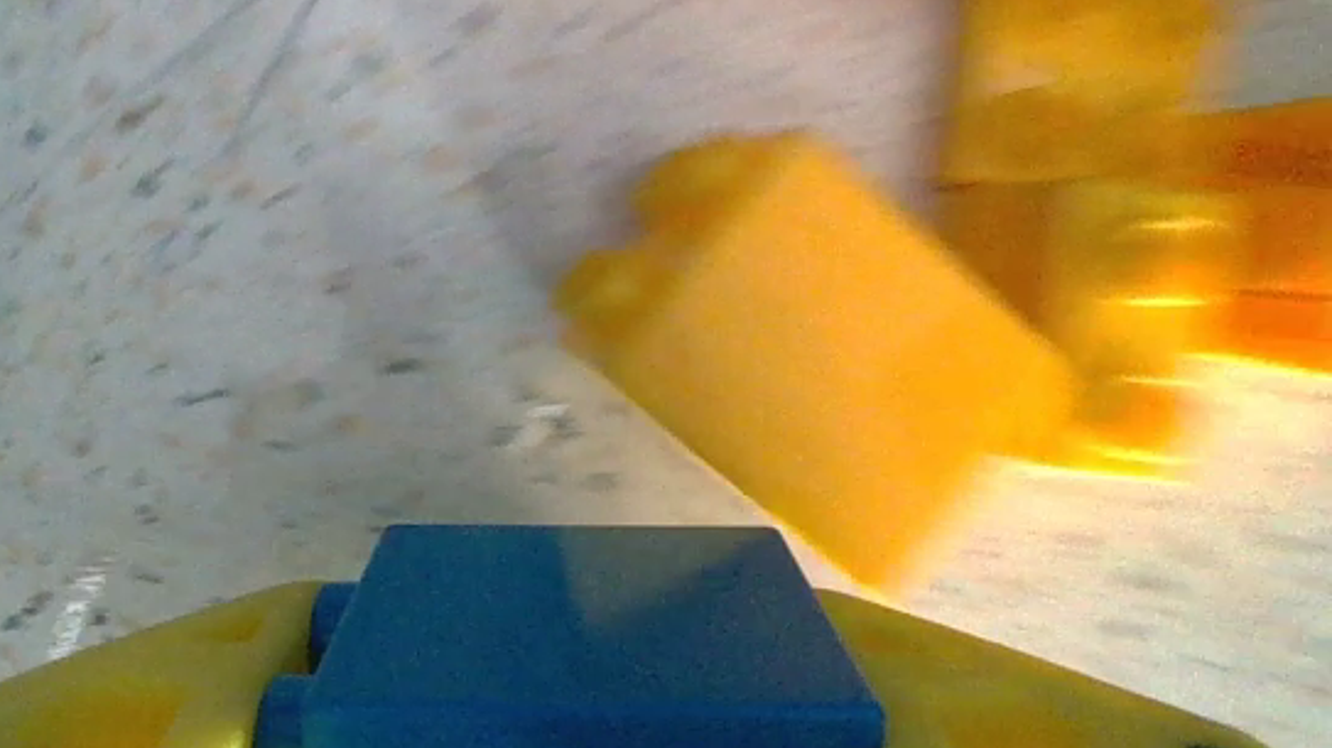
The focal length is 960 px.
Prompt: Told to pick the object farther right in the photo, which should the robot choose: the square blue lego @ (538,700) or the yellow brick @ (822,351)?
Response: the yellow brick

Prompt: If this photo were flipped horizontally, left to right, would the square blue lego @ (538,700) be on the right or left side of the yellow brick @ (822,351)?
Response: right

